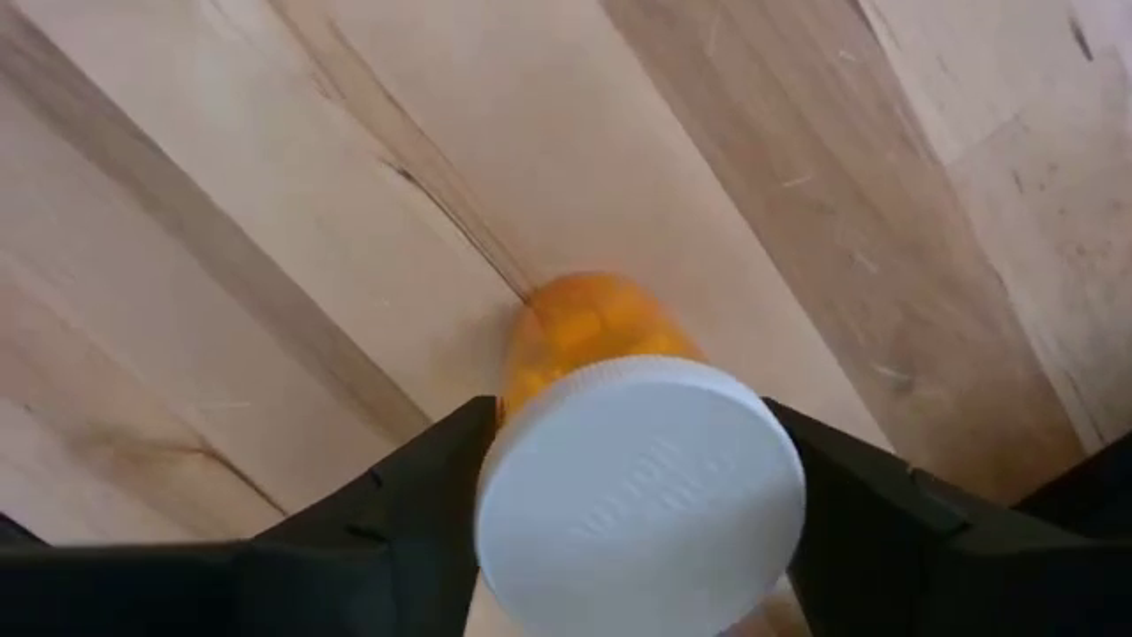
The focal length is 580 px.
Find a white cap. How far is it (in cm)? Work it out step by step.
Location: (642, 512)
Edge pixels: (480, 496), (803, 496)
Span in the image = 803 − 480 = 323 px
Actual span ≈ 4.3 cm
Distance = focal length × actual span / span in the image = 580 × 4.3 / 323 = 7.7 cm
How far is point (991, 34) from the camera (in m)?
0.123
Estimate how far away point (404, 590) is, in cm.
6.3
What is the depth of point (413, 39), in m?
0.114
